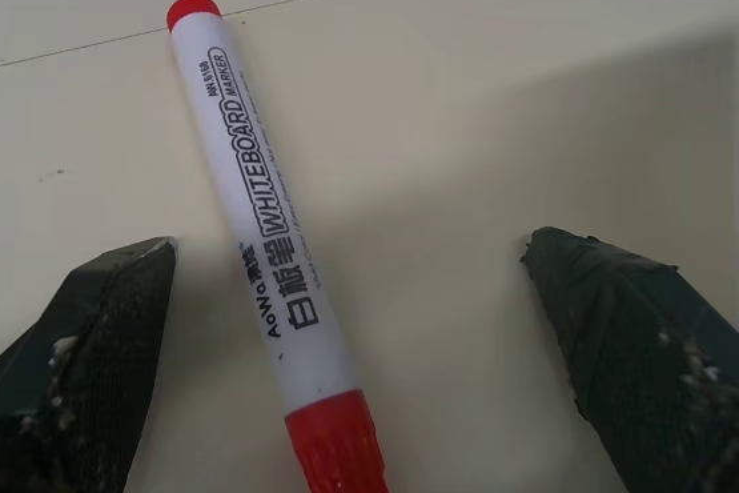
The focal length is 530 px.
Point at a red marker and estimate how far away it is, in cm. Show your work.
Location: (268, 285)
Opposite edges: (246, 276), (309, 254)
Size in the image = sqrt((309 - 246)^2 + (276 - 254)^2) = 67 px
True size: about 1.2 cm
Depth = focal length * true size / size in the image = 530 * 1.2 / 67 = 9.5 cm
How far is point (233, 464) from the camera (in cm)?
8.6
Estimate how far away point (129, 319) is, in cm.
7.7
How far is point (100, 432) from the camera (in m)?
0.07
